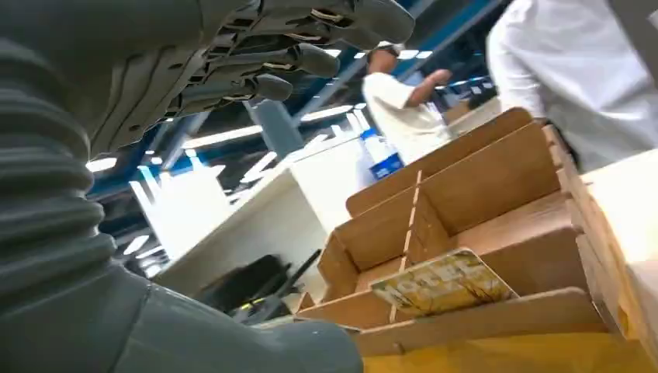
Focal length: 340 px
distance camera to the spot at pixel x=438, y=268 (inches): 5.5
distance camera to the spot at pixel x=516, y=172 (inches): 9.5
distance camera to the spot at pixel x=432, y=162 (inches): 11.3
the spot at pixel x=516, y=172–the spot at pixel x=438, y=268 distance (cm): 14.3
